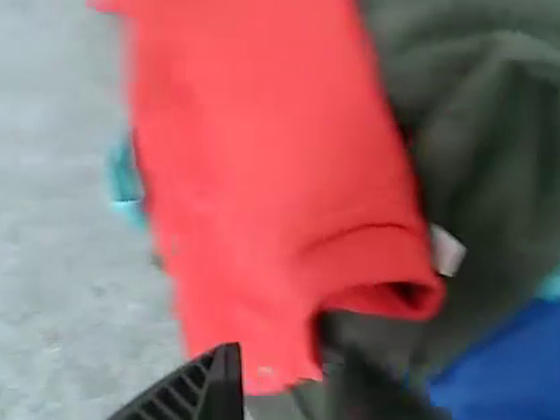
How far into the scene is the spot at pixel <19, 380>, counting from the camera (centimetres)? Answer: 31.6 cm.
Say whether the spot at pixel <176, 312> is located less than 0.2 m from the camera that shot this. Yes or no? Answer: No.
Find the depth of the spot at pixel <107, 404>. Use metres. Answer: 0.300 m.
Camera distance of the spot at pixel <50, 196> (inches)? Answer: 13.3 in.
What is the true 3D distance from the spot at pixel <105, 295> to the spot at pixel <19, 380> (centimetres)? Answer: 6.5 cm.
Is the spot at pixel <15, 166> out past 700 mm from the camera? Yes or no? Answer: No.
